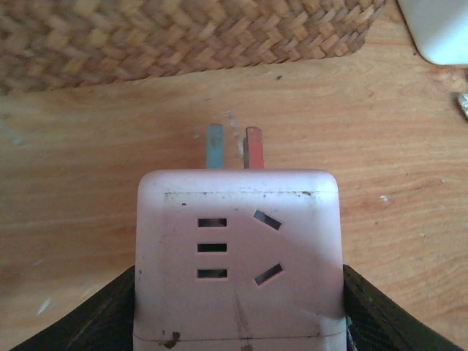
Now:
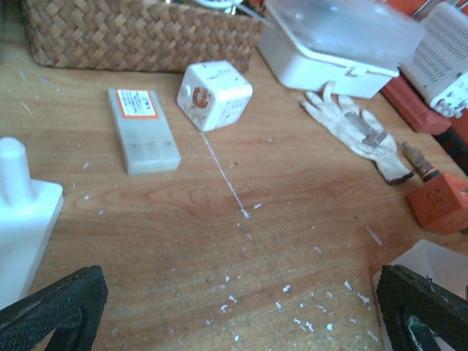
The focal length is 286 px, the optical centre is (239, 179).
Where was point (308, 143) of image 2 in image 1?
[458, 197]
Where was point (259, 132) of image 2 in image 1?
[367, 184]
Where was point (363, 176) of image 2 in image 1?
out of view
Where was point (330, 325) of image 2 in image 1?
out of view
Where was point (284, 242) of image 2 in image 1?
out of view
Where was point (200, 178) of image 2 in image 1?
hidden
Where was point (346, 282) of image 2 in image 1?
out of view
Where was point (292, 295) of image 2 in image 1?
out of view
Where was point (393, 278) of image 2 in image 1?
on the gripper
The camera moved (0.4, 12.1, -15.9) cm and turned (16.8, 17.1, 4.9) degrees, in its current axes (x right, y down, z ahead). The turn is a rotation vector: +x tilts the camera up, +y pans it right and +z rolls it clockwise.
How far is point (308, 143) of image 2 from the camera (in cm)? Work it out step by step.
In image 1: (458, 197)
Lens distortion: small
Corrected for the turn = (458, 197) rotated by (-16.8, -17.1, -4.9) degrees = (356, 262)
Disparity in y = 262 − 143 = 119 px
Pixels from centre = 262 − 179 = 83 px
Depth = (focal length × move down − pixels from centre × move ahead) ÷ disparity = (286 × 12.1 − 83 × (-15.9)) ÷ 119 = (3460.6 − (-1319.7)) ÷ 119 = 4780.3 ÷ 119 = 40.2 cm
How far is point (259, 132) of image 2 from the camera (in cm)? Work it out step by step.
In image 1: (367, 184)
Lens distortion: small
Corrected for the turn = (367, 184) rotated by (-16.8, -17.1, -4.9) degrees = (280, 260)
Disparity in y = 260 − 132 = 128 px
Pixels from centre = 260 − 179 = 81 px
Depth = (focal length × move down − pixels from centre × move ahead) ÷ disparity = (286 × 12.1 − 81 × (-15.9)) ÷ 128 = (3460.6 − (-1287.9)) ÷ 128 = 4748.5 ÷ 128 = 37.1 cm
